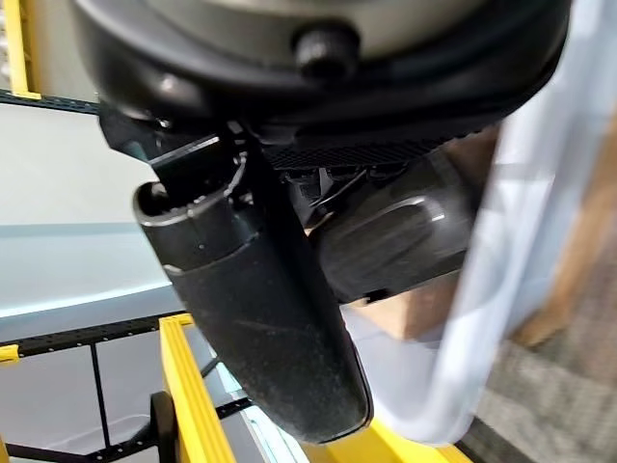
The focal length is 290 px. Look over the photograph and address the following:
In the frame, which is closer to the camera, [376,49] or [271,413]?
[376,49]

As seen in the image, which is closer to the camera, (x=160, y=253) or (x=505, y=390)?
(x=160, y=253)

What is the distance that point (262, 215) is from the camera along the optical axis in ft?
0.221

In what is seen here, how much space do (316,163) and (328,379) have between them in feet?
0.204

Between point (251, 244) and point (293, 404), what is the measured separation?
0.053 m

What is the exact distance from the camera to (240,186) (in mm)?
63

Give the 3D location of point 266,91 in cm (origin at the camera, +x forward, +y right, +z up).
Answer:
(5.1, -0.7, 2.6)

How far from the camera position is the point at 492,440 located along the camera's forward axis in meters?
0.650

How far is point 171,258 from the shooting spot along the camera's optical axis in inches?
2.55

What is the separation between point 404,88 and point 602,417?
745 millimetres

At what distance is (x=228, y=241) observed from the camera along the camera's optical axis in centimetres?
6.5

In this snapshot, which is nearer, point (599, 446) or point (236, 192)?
point (236, 192)

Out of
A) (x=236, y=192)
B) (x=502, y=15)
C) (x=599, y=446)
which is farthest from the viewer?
(x=599, y=446)

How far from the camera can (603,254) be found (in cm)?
48.0

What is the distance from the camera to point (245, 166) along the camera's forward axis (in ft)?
0.205

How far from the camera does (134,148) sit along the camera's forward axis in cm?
6.2

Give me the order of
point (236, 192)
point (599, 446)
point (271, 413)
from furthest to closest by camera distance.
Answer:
point (599, 446) → point (271, 413) → point (236, 192)

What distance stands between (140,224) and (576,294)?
692 mm

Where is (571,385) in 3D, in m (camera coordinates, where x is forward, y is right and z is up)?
(0.530, 0.487, -0.267)

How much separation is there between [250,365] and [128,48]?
7.3 centimetres

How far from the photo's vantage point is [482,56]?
0.153ft

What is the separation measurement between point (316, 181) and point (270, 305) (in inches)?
3.23

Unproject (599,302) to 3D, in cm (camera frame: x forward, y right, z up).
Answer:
(49.0, 49.8, -10.6)
